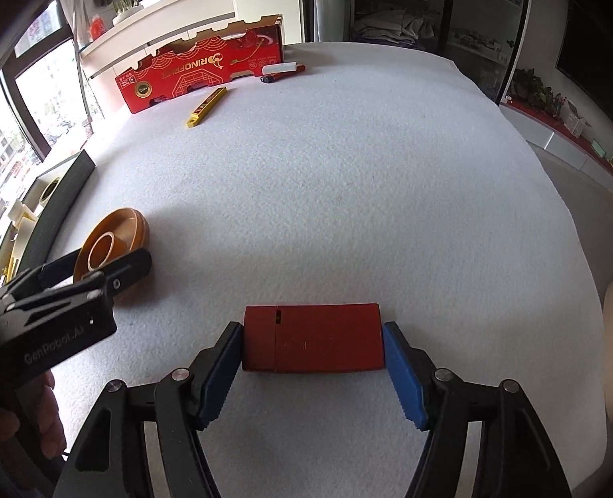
Tell me the distance from the camera to the red rectangular box at pixel (311, 338).
a: 108 mm b: 51 mm
Answer: a
From the camera, how far is the spot at pixel (253, 107)?
a: 251 mm b: 120 mm c: 523 mm d: 1089 mm
Answer: a
Which one's further back, the spot at pixel (467, 189) or the spot at pixel (206, 387)?
a: the spot at pixel (467, 189) b: the spot at pixel (206, 387)
Answer: a
